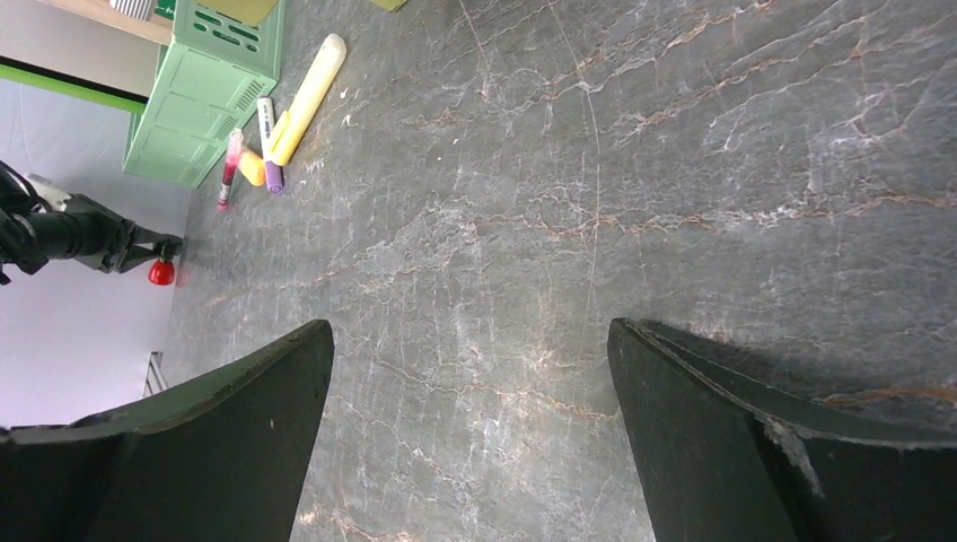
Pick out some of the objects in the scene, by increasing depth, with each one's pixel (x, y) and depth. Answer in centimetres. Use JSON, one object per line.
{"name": "yellow object", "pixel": [291, 125], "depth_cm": 38.2}
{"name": "yellow object", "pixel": [251, 165], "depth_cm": 43.9}
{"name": "green plastic crate", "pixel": [212, 73], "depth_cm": 45.1}
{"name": "white and purple marker", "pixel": [265, 106], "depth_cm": 45.7}
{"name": "red marker", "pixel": [233, 155], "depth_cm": 46.2}

